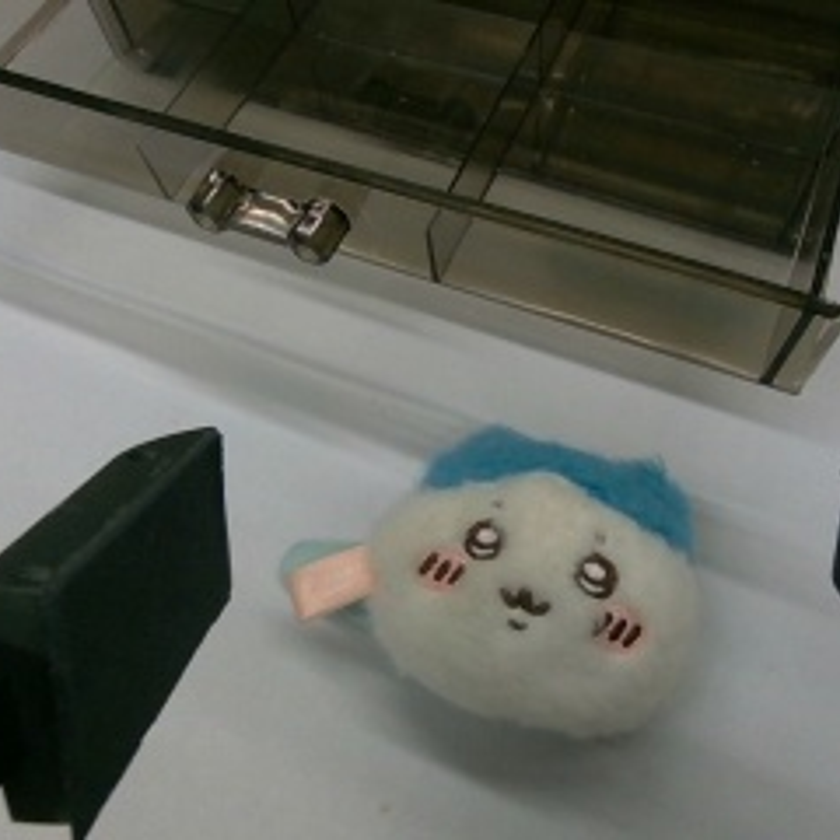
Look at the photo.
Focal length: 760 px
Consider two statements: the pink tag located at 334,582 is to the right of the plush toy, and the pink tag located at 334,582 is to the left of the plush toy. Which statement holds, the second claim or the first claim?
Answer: the second claim
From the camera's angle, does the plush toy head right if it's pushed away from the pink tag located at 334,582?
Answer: yes
